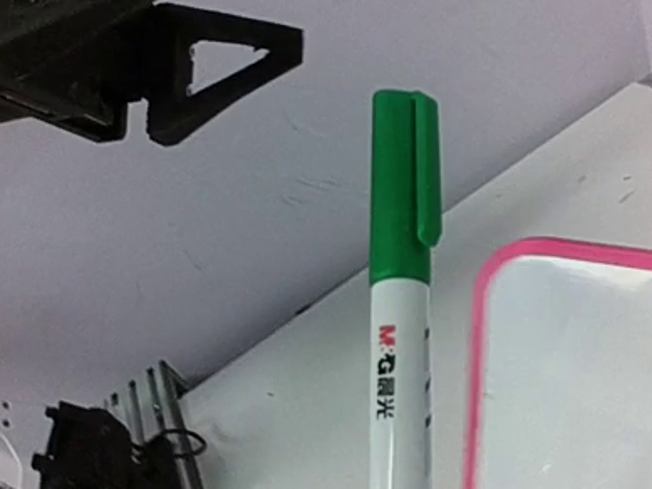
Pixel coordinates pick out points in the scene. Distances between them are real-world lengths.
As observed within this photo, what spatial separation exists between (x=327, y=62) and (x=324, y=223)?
175 mm

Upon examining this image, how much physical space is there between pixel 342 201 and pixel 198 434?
291 mm

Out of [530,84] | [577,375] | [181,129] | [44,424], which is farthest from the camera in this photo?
[530,84]

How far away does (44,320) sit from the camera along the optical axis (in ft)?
1.845

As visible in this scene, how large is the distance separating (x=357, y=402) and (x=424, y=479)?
0.439m

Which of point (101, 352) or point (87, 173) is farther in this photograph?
point (101, 352)

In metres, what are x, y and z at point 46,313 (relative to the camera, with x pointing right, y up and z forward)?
(-0.297, -0.070, 0.560)

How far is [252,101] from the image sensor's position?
0.543m

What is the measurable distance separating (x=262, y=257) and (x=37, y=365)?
0.927ft

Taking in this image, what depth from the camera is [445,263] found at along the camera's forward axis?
0.588m

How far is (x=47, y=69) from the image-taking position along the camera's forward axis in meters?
0.180

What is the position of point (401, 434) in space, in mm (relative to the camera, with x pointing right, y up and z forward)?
(11, -29, 83)

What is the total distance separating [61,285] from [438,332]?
0.381m

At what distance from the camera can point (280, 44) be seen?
232mm

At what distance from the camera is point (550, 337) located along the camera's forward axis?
174 mm

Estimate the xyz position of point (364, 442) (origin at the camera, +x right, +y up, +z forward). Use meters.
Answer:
(0.031, -0.168, 0.470)

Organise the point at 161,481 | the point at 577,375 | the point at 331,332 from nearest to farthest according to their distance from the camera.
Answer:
the point at 577,375 → the point at 161,481 → the point at 331,332

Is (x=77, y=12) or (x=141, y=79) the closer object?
(x=77, y=12)

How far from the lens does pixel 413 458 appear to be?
0.269 feet

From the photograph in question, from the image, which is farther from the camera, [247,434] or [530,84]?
[530,84]

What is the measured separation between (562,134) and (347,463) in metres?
0.465

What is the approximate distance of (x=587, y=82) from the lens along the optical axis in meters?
0.670

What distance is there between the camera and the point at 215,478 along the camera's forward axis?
51.6 centimetres
